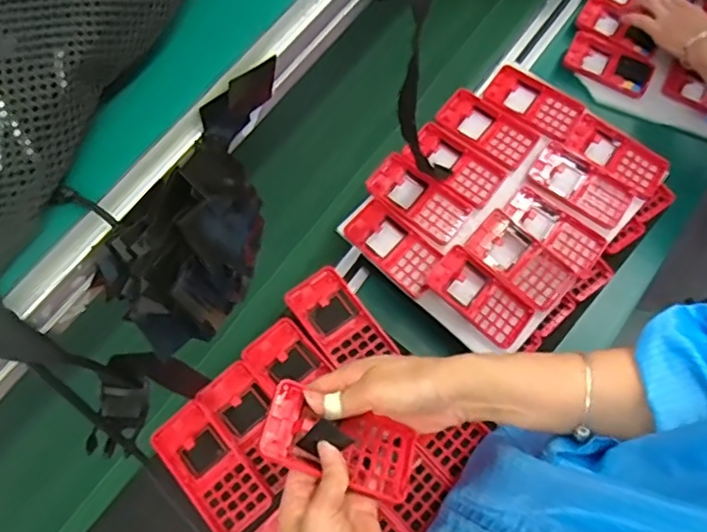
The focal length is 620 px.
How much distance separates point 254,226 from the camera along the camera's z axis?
1.084ft

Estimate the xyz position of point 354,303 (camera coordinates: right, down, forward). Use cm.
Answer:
(0.2, 4.0, 65.7)

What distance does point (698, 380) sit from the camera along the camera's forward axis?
1.395 feet

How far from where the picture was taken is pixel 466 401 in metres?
0.473

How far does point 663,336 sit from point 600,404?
0.066 m

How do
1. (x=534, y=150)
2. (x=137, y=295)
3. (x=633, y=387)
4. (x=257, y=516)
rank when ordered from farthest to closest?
(x=534, y=150) > (x=257, y=516) > (x=633, y=387) > (x=137, y=295)

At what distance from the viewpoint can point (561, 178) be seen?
77.8cm

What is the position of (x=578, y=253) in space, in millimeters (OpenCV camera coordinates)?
(277, -15, 763)

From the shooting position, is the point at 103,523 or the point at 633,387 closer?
the point at 633,387

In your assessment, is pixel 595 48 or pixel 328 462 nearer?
pixel 328 462

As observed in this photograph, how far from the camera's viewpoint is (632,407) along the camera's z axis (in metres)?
0.440

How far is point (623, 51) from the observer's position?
0.922m

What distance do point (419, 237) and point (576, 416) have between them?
0.330m

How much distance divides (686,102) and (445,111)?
1.271ft

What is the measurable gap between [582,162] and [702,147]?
28.1 cm

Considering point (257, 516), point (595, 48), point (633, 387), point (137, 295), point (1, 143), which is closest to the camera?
point (1, 143)

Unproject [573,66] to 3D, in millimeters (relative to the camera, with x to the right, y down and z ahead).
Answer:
(327, -296, 921)

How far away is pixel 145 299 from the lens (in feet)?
1.029

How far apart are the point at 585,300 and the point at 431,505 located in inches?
12.71

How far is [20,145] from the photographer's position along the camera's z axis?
0.256m

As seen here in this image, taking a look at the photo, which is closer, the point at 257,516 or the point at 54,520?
the point at 257,516

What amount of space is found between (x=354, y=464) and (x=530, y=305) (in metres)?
0.337

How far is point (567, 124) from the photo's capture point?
80.5 centimetres
